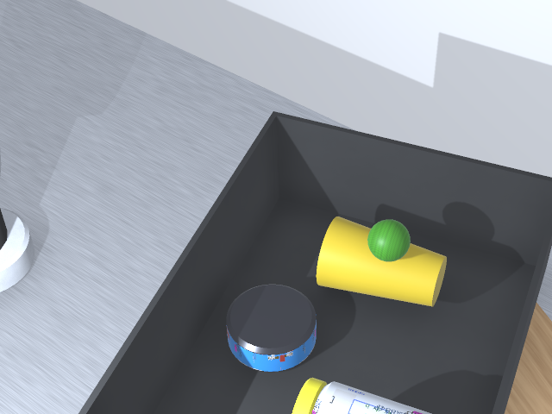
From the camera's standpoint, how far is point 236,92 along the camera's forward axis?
1233 mm

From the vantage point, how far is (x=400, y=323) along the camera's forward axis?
95.9cm

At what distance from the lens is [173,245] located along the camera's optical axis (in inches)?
41.22

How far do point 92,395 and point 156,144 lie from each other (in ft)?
1.493

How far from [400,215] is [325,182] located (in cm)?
8.6

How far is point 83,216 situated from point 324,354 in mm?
324

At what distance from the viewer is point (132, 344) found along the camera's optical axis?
0.806m

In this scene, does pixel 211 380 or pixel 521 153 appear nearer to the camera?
pixel 211 380

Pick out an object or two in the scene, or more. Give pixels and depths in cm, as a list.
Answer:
- can (271, 328): 91.5 cm
- cup (374, 274): 93.8 cm

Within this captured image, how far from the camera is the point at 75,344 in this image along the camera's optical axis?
3.135 feet

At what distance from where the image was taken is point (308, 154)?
3.372 ft

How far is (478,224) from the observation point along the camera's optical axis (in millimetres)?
1001

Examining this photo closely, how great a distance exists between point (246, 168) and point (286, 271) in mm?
122

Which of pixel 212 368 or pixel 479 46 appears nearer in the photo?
pixel 212 368

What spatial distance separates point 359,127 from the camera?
1561mm

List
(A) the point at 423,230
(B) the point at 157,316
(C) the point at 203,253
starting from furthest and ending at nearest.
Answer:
(A) the point at 423,230
(C) the point at 203,253
(B) the point at 157,316

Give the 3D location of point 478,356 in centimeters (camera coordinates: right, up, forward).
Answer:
(19.1, -14.1, 92.8)

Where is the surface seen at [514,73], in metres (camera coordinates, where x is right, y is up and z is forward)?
(0.316, 0.176, 1.303)
